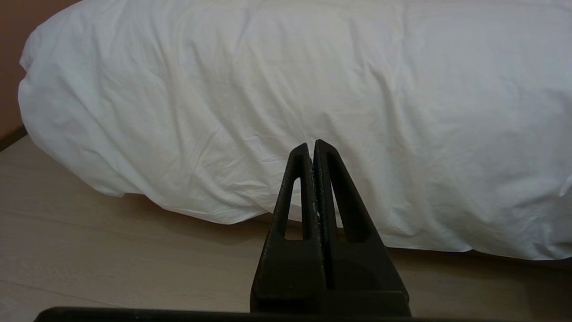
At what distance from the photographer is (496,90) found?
17.74 inches

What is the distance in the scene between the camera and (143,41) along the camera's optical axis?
1.829 feet

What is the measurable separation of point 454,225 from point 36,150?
1.487m

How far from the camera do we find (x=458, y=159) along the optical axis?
0.470 m

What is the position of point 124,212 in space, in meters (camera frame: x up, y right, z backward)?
(-0.155, -0.534, -0.941)

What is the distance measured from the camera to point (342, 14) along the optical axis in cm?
53.4

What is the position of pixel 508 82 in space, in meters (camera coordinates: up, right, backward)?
(0.128, 0.343, -0.450)

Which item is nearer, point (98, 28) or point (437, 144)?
point (437, 144)

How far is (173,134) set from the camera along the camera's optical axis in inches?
22.46

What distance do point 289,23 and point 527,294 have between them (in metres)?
0.872

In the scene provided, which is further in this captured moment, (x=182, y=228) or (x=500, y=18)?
(x=182, y=228)

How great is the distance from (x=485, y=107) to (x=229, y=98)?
429mm

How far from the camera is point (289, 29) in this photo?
0.526m

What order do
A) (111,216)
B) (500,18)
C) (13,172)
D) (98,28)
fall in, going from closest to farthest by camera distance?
(500,18)
(98,28)
(111,216)
(13,172)

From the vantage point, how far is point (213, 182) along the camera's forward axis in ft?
1.969

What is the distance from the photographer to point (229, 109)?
0.546 m

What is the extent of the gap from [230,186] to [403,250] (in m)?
0.544

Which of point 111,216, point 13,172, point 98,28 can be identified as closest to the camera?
point 98,28

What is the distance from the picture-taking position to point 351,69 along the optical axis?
0.487 m

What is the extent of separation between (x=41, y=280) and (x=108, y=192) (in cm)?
33.4

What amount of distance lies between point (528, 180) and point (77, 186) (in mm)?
1270

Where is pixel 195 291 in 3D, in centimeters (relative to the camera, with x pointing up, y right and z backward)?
(-33.0, -24.2, -75.5)

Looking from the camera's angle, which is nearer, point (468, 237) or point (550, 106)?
point (550, 106)
